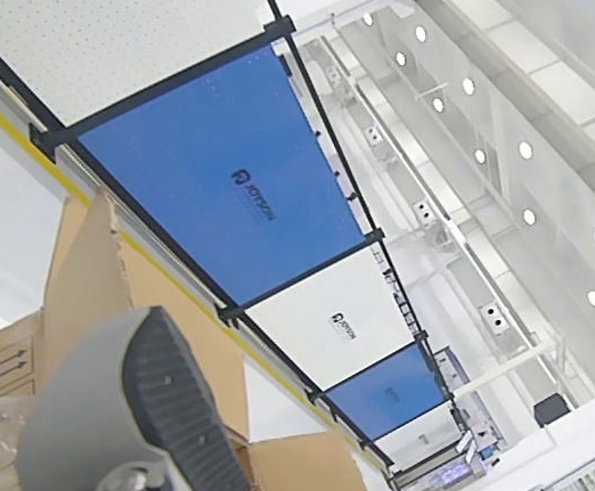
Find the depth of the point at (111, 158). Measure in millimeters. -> The camera is 2878 millimeters from the point at (111, 158).
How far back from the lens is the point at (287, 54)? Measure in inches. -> It's roughly 108 inches from the lens.
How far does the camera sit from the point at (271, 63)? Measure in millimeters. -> I'd say 2756 millimeters.
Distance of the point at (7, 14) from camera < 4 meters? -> Yes
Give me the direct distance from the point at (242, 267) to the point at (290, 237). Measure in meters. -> Somewhere around 0.35 meters.
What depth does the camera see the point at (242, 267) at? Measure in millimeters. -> About 3593 millimeters from the camera.
